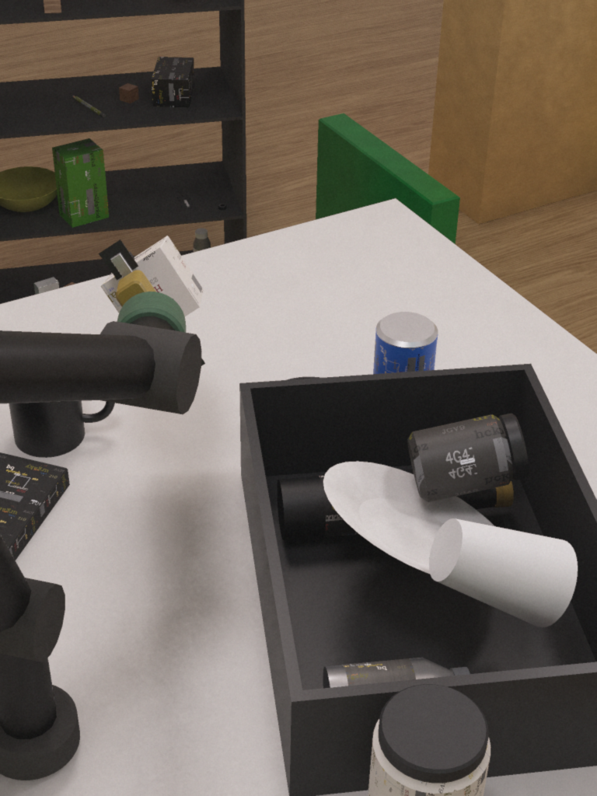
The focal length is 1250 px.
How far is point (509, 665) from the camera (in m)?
1.110
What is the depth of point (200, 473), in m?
1.315
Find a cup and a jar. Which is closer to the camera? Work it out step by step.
Cup: at (506, 569), depth ≈ 100.4 cm
Jar: at (430, 745), depth ≈ 87.5 cm
Comparison: 87.5 < 100.4
Answer: jar
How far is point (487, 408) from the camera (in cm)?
129.2
